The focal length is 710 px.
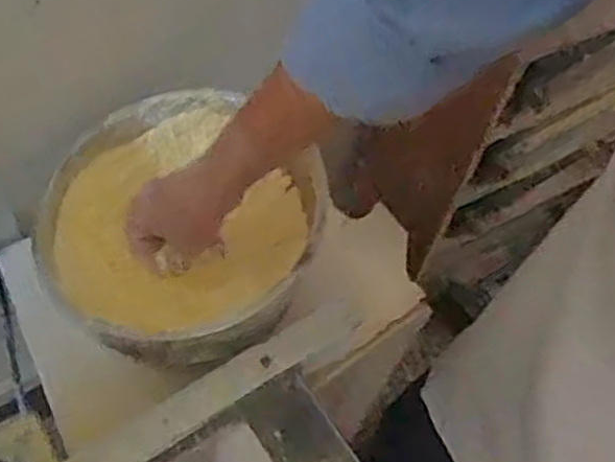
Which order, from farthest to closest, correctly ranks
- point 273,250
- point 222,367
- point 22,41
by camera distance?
1. point 273,250
2. point 222,367
3. point 22,41

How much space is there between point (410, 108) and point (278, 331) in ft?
0.78

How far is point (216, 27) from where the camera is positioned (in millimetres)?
595

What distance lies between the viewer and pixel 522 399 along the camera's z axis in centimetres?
69.2

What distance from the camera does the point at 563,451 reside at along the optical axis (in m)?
0.67

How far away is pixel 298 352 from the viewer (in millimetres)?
601

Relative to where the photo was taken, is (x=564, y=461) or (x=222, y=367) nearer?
(x=222, y=367)

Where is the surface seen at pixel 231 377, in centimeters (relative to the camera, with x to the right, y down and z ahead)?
(-6.5, 12.1, 58.2)

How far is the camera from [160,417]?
557 millimetres

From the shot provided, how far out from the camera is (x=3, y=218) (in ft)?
2.23

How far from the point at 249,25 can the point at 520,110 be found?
39.8cm

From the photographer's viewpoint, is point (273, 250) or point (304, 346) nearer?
point (304, 346)

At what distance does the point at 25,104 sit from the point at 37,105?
10mm

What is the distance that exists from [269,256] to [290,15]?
8.66 inches

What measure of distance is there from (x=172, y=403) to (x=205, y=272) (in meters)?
0.14

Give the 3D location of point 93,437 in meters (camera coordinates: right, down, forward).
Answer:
(-0.173, 0.167, 0.553)

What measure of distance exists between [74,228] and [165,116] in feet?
0.46

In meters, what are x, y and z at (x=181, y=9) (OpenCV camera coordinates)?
(-0.103, -0.179, 0.561)

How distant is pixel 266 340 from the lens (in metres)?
0.62

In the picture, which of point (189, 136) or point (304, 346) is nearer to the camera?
point (304, 346)

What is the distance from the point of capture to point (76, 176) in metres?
0.66

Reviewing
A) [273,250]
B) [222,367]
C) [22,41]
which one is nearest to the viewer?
[22,41]

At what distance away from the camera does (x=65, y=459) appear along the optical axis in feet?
1.74
